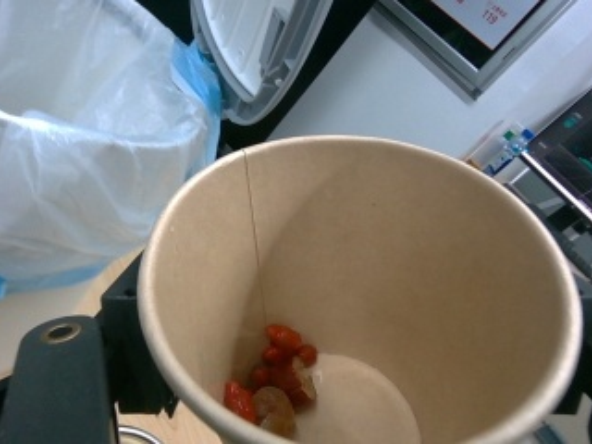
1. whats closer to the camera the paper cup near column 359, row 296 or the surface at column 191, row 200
The surface at column 191, row 200
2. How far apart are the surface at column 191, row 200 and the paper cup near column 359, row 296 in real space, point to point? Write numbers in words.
Seven centimetres
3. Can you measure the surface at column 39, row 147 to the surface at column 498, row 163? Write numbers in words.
One hundred fifty-six centimetres
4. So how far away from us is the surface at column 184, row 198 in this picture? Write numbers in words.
Eight centimetres
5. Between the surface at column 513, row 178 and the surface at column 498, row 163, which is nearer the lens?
The surface at column 498, row 163
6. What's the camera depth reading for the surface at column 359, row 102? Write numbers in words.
One hundred sixty-three centimetres
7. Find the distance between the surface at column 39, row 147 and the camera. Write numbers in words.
Fifteen centimetres
